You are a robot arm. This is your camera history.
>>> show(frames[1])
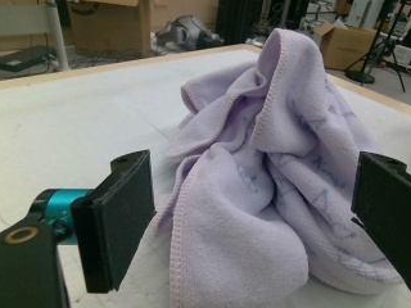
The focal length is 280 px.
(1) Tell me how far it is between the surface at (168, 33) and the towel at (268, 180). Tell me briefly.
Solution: Around 246.2 centimetres, point to point.
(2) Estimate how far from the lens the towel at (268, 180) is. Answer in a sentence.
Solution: The towel at (268, 180) sits about 17.8 centimetres away.
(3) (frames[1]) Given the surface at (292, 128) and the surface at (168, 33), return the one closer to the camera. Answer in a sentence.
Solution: The nearer one is the surface at (292, 128).
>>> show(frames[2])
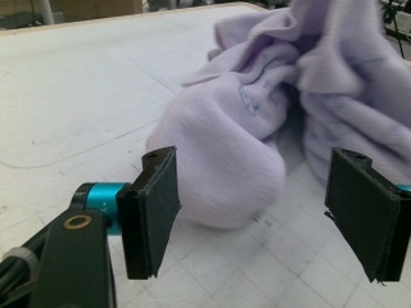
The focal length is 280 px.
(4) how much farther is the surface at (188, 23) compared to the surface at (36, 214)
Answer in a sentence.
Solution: It's 26.6 centimetres farther away.
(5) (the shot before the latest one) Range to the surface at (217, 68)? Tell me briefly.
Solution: 46.5 centimetres, roughly.
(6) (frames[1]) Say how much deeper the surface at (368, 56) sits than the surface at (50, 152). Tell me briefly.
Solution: Close to 212.7 centimetres.
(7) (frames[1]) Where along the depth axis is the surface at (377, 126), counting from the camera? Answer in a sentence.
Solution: It's about 35.1 centimetres away.
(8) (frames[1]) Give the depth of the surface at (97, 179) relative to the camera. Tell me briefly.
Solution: 22.9 centimetres or so.
